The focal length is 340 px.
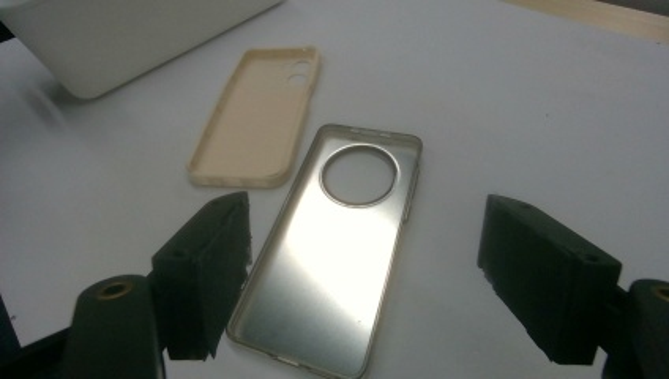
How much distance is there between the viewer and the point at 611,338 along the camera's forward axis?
66 mm

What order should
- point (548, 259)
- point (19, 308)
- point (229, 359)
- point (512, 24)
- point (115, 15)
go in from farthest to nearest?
point (512, 24)
point (115, 15)
point (19, 308)
point (229, 359)
point (548, 259)

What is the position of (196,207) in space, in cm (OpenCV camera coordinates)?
(-9.9, 1.3, 24.7)

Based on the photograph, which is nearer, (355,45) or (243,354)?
(243,354)

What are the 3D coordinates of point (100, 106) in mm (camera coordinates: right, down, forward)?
(-228, -81, 332)

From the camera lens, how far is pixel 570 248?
7.0 centimetres

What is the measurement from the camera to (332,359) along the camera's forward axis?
177 mm

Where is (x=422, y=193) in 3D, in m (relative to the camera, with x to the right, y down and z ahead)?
(0.060, 0.003, 0.234)

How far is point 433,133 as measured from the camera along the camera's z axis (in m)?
0.266

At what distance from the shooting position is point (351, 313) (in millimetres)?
190

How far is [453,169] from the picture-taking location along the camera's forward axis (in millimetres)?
243

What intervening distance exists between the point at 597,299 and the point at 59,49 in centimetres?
39.3

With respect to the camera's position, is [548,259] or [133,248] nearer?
[548,259]

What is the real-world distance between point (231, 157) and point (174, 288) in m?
0.218

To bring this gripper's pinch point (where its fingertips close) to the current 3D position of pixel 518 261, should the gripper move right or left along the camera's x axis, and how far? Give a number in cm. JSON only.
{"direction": "right", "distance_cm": 3.6}

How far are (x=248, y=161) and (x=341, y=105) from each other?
9.4 centimetres

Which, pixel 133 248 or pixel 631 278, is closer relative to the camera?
pixel 631 278

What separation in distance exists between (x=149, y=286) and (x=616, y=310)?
90 millimetres

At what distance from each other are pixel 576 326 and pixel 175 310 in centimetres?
8.1

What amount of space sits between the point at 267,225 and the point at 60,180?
0.609ft

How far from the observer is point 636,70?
286 mm

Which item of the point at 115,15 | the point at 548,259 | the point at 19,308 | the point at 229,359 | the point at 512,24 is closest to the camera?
the point at 548,259

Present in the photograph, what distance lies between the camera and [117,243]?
23.5 centimetres

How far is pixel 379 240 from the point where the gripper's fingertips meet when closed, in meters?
0.108

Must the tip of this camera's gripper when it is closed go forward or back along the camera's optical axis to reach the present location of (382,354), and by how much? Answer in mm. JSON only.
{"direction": "forward", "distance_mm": 64}

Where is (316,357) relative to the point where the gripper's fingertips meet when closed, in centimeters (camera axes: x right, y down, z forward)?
(-1.8, 8.1, 6.6)

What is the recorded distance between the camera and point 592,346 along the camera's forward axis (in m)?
0.070
